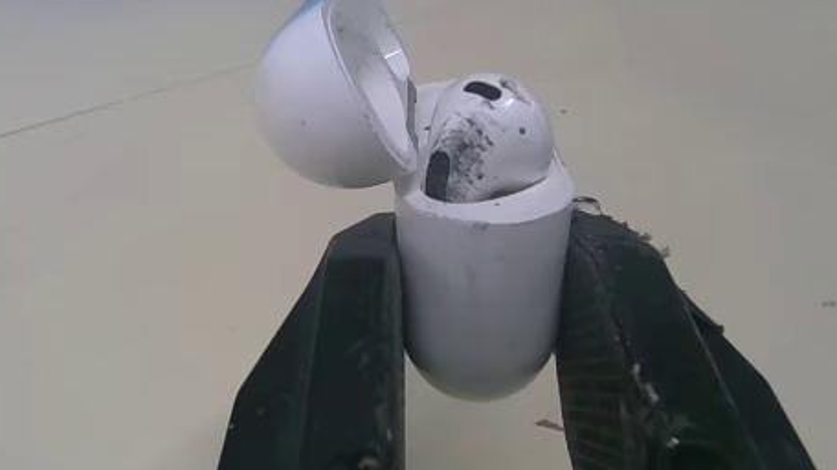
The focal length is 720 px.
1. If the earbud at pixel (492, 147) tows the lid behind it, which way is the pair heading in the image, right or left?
Right
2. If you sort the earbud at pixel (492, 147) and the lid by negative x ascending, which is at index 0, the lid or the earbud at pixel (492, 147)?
The earbud
